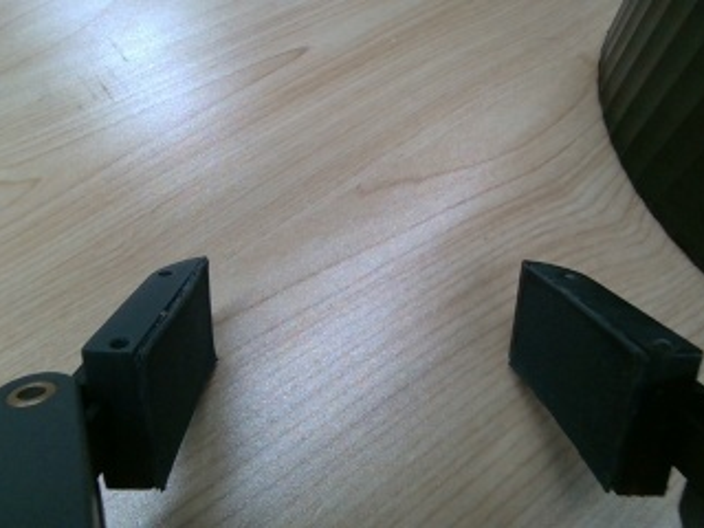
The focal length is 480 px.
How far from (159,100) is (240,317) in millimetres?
79

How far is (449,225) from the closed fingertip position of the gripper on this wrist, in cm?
3.1

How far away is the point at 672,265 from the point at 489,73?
0.08 metres

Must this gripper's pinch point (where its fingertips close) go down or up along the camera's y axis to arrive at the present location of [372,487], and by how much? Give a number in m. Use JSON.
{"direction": "down", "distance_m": 0.036}

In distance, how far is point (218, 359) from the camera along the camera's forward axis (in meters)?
0.10

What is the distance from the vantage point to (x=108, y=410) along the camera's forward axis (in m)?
0.06

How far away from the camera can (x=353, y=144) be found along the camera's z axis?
0.452ft

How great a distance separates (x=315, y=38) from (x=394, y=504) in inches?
5.62

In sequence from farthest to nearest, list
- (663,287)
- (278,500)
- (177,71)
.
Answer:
(177,71)
(663,287)
(278,500)

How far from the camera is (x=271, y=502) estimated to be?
3.56 inches

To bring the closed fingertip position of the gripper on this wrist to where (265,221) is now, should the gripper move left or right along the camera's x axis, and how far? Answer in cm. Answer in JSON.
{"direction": "left", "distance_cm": 2.5}

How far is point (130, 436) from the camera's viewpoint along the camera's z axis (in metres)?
0.06

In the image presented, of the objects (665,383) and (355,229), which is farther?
(355,229)

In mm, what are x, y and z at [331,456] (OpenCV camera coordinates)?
(-4, 39, 95)

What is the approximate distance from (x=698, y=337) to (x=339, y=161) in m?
0.10

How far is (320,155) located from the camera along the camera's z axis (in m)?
0.14

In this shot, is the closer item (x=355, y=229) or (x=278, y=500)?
(x=278, y=500)

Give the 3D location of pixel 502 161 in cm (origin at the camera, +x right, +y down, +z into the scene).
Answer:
(4.2, -2.9, 13.8)

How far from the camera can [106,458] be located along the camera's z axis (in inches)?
2.57

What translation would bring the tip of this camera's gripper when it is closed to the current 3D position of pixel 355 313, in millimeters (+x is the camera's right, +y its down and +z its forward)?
(-1, 4, -3)

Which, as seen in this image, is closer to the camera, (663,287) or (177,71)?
(663,287)

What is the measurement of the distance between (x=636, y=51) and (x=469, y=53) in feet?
0.16

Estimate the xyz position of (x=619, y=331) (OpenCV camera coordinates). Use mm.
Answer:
(37, 9, 69)

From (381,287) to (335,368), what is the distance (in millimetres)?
23

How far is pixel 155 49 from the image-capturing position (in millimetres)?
154

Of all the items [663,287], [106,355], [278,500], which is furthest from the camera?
[663,287]

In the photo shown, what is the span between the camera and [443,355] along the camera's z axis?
10.8cm
